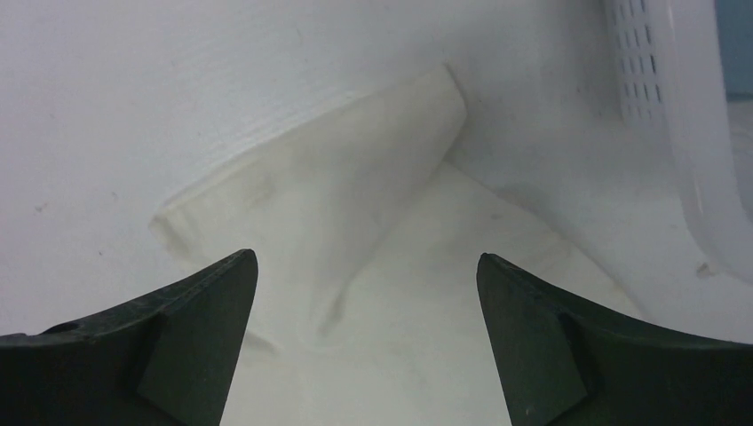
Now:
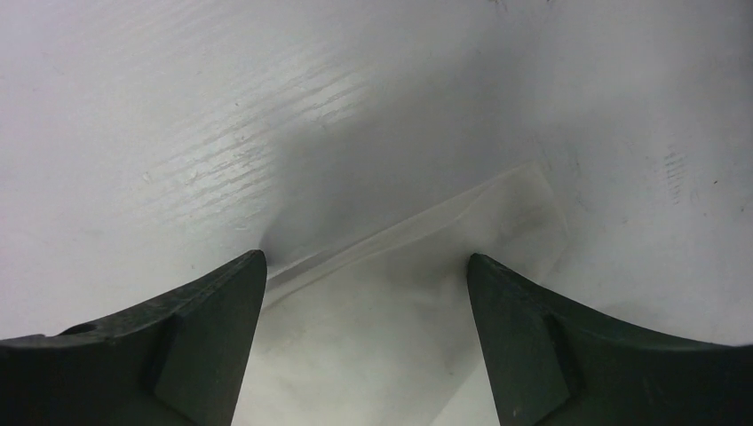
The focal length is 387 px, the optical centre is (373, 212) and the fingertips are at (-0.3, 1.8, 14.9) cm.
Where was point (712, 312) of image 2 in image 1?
[586, 198]
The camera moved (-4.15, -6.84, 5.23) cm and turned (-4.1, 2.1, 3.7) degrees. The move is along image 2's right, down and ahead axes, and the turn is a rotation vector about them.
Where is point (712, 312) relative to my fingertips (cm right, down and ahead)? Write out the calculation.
Same point in image 1: (586, 198)
Lens distortion: small
Corrected for the turn = (586, 198) rotated by (4.1, -2.1, -3.7) degrees = (567, 158)
Parallax in y = 158 - 312 = -154 px
Pixels from centre = 158 - 212 = -54 px
Depth = (focal length * move down - pixels from centre * move ahead) / parallax = (387 * (-6.84) - (-54) * 5.23) / (-154) = (-2647.08 - (-282.42)) / (-154) = -2364.66 / (-154) = 15.4 cm
Right of the camera: about 13.7 cm
Down from the camera: about 4.1 cm
From the fingertips = (right, down, depth) - fingertips = (13.7, 4.1, 15.4) - (-0.3, 1.8, 14.9) = (14.0, 2.3, 0.5) cm
Between the fingers? no
